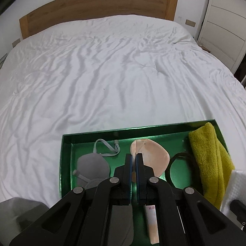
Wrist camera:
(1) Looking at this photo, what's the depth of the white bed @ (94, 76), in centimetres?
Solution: It's 29.9 centimetres away.
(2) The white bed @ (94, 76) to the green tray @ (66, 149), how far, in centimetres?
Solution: The distance is about 21.1 centimetres.
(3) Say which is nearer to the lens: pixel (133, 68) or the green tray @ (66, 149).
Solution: The green tray @ (66, 149) is closest.
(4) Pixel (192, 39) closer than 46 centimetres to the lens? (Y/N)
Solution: N
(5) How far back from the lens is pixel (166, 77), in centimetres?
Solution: That's 31.0 centimetres.
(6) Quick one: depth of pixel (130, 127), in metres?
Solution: Looks like 0.210 metres.
